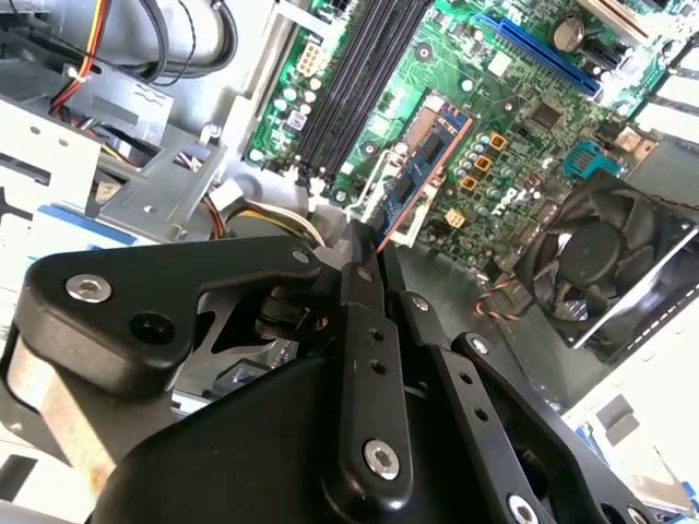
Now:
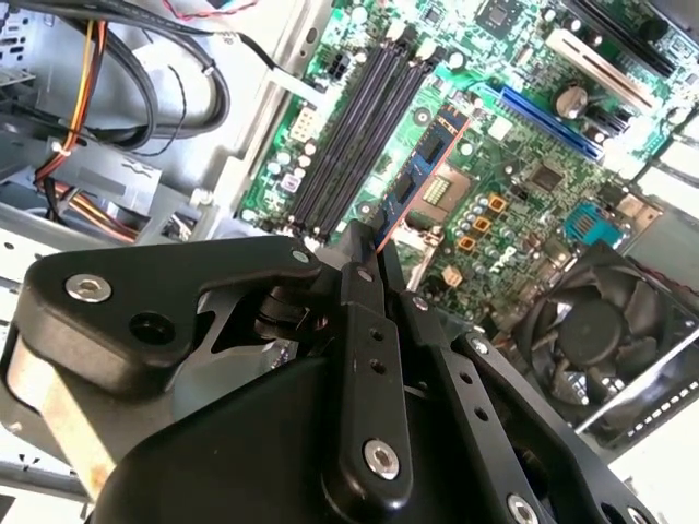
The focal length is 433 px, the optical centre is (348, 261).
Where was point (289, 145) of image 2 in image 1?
[295, 82]
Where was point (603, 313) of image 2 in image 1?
[602, 233]
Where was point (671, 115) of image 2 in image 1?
[666, 49]
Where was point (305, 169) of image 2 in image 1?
[310, 106]
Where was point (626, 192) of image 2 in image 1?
[624, 126]
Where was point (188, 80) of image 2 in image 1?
[197, 14]
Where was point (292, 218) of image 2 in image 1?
[298, 158]
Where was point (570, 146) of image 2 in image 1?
[568, 81]
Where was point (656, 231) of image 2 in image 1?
[654, 160]
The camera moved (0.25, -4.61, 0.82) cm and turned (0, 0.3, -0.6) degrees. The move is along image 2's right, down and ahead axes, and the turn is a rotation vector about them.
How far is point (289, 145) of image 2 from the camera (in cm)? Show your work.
Same point in image 1: (295, 82)
Lens distortion: small
With the camera's turn undone = (295, 82) rotated by (0, -0.3, 0.6) degrees = (295, 81)
Parallax in y = 81 - 145 = -64 px
Pixels from centre = 81 - 261 = -180 px
Depth = (focal length * move down - pixels from centre * move ahead) / parallax = (433 * (-4.61) - (-180) * 0.82) / (-64) = (-1996.13 - (-147.6)) / (-64) = -1848.53 / (-64) = 28.9 cm
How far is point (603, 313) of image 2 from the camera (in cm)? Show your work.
Same point in image 1: (602, 233)
Lens distortion: small
With the camera's turn undone = (602, 233) rotated by (0, -0.3, 0.6) degrees = (599, 236)
Parallax in y = 236 - 313 = -77 px
Pixels from centre = 236 - 261 = -25 px
Depth = (focal length * move down - pixels from centre * move ahead) / parallax = (433 * (-4.61) - (-25) * 0.82) / (-77) = (-1996.13 - (-20.5)) / (-77) = -1975.63 / (-77) = 25.7 cm
